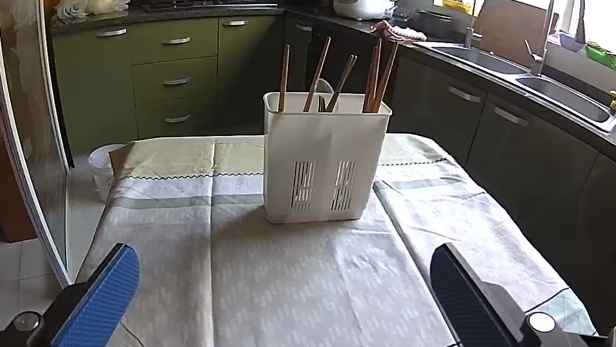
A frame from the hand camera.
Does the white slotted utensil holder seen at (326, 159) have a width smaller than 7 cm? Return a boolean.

false

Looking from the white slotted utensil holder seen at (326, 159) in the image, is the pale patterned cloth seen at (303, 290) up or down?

down

